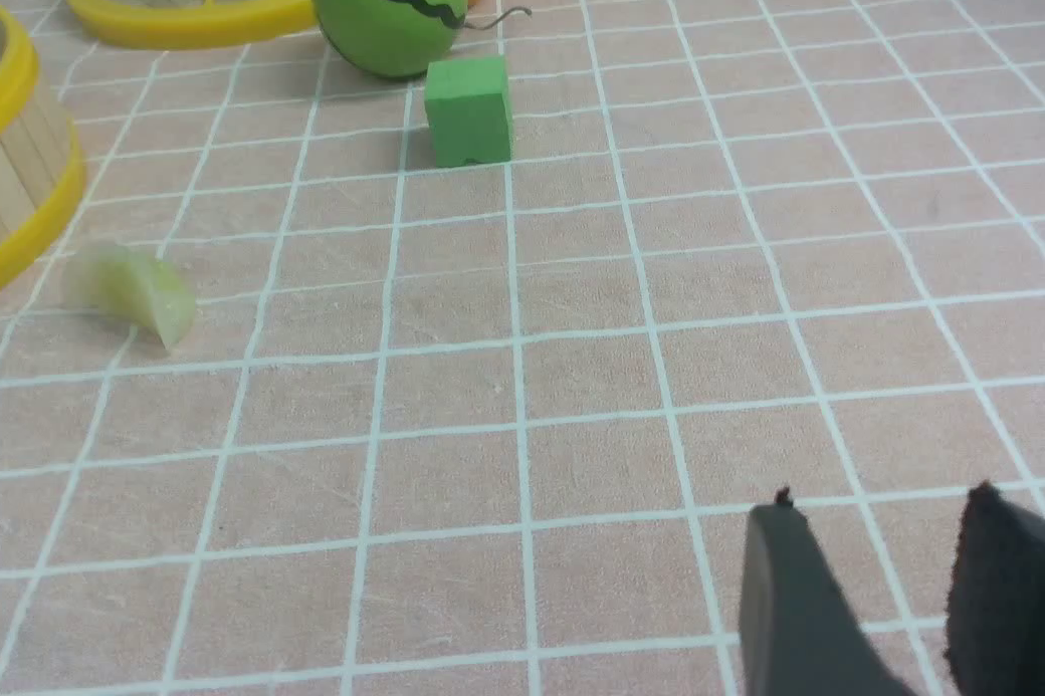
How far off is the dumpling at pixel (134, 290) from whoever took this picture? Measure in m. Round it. About 0.34 metres.
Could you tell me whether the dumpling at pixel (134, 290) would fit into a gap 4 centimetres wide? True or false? true
